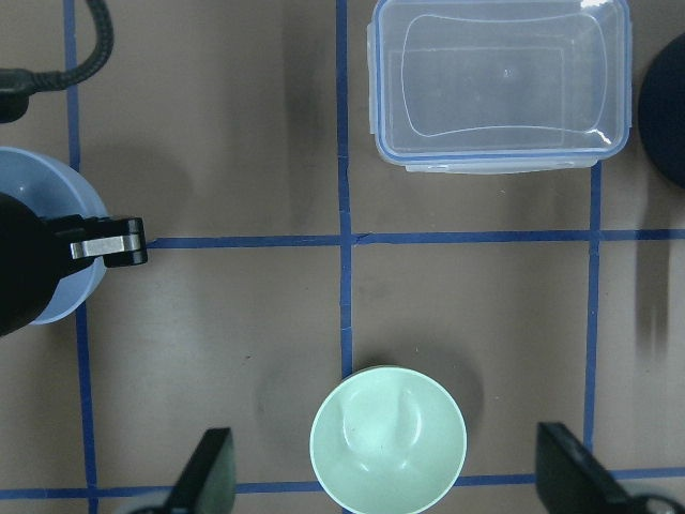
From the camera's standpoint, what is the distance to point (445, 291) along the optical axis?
471mm

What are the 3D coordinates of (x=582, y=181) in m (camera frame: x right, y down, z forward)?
(0.221, -0.068, 0.467)

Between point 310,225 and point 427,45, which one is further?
point 310,225

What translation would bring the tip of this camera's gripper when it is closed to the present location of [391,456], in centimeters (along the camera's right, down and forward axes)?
(3.0, 13.4, 31.4)

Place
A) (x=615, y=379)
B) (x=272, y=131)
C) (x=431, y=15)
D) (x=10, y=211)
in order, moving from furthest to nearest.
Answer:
1. (x=615, y=379)
2. (x=272, y=131)
3. (x=431, y=15)
4. (x=10, y=211)

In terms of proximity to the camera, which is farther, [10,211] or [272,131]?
[272,131]

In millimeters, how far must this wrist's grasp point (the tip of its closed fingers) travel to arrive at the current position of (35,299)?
188

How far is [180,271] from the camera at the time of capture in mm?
460

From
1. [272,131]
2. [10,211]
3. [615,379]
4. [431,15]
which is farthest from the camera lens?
[615,379]

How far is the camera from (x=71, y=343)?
0.462 metres

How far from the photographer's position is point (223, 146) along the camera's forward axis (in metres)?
0.453

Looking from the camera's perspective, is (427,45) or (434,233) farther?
(434,233)

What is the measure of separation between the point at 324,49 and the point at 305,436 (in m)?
0.363

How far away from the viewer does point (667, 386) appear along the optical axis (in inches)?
19.14

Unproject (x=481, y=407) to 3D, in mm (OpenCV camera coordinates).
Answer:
(129, 150, 481)

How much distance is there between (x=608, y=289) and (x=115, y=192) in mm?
474

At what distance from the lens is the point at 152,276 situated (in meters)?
0.460

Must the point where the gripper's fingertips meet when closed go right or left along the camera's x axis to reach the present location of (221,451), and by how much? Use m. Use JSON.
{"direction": "left", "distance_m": 0.045}

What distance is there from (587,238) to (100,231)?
16.35 inches

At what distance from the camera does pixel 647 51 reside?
45.9 cm

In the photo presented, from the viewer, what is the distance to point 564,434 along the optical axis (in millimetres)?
136

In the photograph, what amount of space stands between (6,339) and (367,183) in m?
0.367

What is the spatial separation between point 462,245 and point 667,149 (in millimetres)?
204

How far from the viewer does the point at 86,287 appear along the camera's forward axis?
362 millimetres

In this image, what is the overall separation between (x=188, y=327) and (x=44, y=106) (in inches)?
9.38

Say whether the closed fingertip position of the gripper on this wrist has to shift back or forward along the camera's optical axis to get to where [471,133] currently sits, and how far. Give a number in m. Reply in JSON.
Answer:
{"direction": "forward", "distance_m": 0.227}

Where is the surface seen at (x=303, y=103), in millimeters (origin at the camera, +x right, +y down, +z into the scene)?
(-42, -137, 452)
